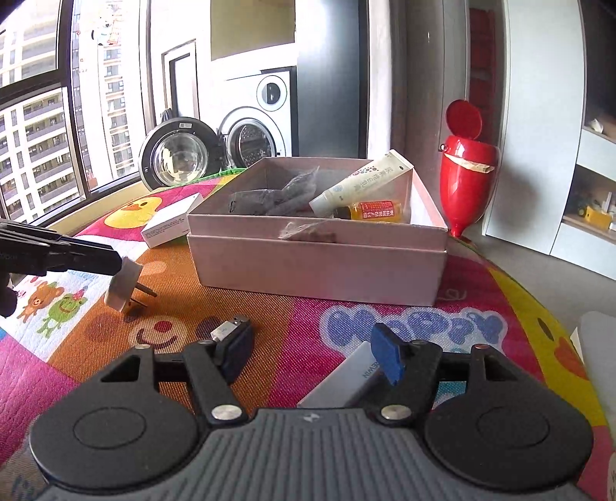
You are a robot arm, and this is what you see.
Query: closer to camera: the spot at [426, 143] or the spot at [242, 35]?
Result: The spot at [426, 143]
Query: How far away does the spot at [190, 206] sit from the point where this was shot? No need to be exact. Say it as you would aloud.
Result: Thirty centimetres
Query: Camera distance of the spot at [387, 281]? No need to be exact. Say it as you would aloud.
Result: Twenty-one centimetres
Query: Are the camera and the spot at [85, 156] separated by more than 90 centimetres? Yes or no?
Result: Yes
Query: Guess how far the spot at [453, 241] is from the lens. No need to be exact. Say it as you would aloud.
Result: Thirty-one centimetres
Query: What's the distance from my viewpoint to the spot at [325, 22]? No need to be exact. Say it as you would aloud.
Result: Ninety-two centimetres
